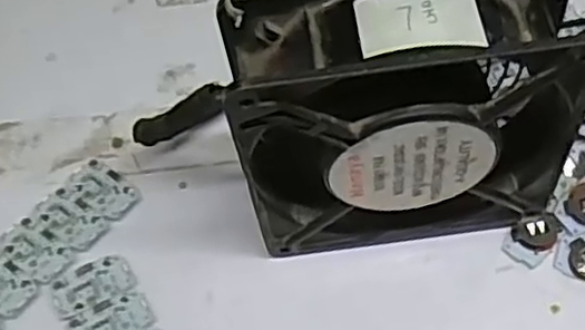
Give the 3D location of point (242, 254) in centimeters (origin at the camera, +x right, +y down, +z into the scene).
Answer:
(-2.1, 3.8, 32.5)

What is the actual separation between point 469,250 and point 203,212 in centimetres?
11.7

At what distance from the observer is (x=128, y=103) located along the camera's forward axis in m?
0.370

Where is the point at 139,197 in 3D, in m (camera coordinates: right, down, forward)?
(-0.066, 0.014, 0.339)

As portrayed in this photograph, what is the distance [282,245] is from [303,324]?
0.033m

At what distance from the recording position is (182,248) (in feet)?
1.072

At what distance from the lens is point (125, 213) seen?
33.4 cm

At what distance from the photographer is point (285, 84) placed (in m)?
0.224

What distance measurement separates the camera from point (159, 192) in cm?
34.0

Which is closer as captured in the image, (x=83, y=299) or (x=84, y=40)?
(x=83, y=299)

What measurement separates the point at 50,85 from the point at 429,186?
0.652ft

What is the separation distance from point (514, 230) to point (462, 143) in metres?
0.079

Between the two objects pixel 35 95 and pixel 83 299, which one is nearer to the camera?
pixel 83 299

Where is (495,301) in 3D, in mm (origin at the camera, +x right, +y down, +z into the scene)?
(85, 57, 306)

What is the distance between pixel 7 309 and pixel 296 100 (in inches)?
6.26

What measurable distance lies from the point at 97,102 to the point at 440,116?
18.9 cm

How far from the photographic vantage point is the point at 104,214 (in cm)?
33.3

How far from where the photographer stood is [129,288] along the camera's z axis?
31.5 cm

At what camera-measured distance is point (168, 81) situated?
0.375m

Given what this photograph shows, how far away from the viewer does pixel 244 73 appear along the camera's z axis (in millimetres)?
256
